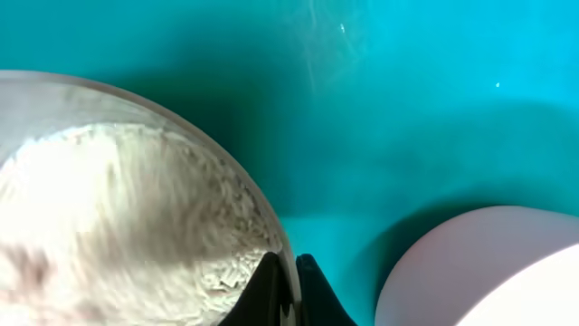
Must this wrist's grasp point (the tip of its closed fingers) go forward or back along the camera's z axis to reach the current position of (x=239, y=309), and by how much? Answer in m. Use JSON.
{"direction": "back", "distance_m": 0.035}

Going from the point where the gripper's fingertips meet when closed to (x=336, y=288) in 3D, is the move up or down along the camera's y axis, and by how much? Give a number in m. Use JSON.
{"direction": "down", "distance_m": 0.022}

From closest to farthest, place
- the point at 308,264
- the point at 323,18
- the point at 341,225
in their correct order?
1. the point at 308,264
2. the point at 323,18
3. the point at 341,225

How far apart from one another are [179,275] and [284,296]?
48 mm

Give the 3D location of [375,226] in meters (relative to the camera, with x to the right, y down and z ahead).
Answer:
(0.037, 0.027, 0.126)

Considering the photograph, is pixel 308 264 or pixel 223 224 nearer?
pixel 308 264

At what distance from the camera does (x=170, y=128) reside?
10.0 centimetres

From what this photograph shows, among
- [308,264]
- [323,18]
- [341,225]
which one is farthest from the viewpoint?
[341,225]

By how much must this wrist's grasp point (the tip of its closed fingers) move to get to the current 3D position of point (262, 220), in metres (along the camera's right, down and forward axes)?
(-0.009, -0.013, 0.011)

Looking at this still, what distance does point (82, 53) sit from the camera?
0.097m

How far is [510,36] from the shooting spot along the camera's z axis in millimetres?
112

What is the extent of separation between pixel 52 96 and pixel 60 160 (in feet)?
0.071

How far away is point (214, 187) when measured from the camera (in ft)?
0.339

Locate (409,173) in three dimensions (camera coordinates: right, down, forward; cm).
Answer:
(4.9, 0.4, 12.2)

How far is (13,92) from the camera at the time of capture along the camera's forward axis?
9.0 cm

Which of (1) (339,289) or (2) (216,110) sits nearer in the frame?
(2) (216,110)

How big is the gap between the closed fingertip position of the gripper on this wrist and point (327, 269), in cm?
3.9

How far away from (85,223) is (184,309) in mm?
48

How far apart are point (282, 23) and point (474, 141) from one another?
3.57 inches

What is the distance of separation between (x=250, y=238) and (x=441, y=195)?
8.3cm

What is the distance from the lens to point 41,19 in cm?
9.3

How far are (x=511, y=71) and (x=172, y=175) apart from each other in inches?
5.36

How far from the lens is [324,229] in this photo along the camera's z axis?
0.123m

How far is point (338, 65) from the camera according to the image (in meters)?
0.108

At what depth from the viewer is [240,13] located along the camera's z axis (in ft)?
0.326

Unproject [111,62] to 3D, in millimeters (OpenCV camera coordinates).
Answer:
(-61, -34, 99)

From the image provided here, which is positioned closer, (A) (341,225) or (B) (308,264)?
(B) (308,264)
